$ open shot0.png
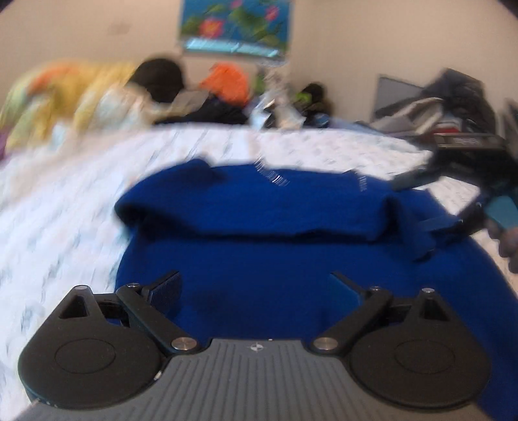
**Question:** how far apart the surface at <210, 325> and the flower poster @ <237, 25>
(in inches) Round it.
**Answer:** 100 inches.

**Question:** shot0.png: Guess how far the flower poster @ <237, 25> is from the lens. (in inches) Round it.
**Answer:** 71 inches.

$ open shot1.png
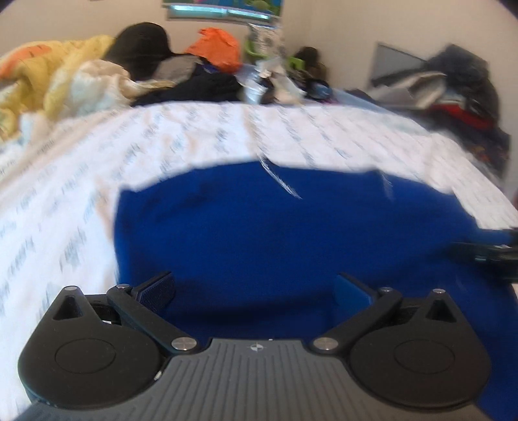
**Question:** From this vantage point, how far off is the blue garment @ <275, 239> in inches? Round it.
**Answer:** 8 inches.

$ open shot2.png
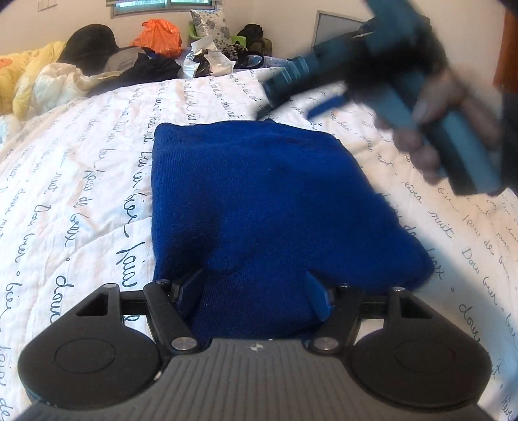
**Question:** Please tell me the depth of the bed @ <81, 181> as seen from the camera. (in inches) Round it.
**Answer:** 9 inches.

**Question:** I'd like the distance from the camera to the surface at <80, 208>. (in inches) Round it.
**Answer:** 8 inches.

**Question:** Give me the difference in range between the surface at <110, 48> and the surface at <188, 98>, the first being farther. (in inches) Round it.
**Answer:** 8 inches.

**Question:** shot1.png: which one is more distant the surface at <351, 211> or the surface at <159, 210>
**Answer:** The surface at <351, 211>.

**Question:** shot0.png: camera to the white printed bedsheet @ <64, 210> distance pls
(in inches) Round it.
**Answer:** 9 inches.

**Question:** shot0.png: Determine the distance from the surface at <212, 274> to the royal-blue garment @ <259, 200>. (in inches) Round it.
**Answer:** 5 inches.

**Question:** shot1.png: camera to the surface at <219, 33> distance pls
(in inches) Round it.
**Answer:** 45 inches.

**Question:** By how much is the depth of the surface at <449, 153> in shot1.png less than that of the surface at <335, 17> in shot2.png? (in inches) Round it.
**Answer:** 43 inches.

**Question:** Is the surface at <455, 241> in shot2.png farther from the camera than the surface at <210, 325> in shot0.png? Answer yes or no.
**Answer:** Yes.

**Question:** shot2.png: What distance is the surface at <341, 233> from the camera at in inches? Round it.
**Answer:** 7 inches.

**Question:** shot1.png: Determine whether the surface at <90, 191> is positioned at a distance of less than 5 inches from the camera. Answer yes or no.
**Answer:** No.

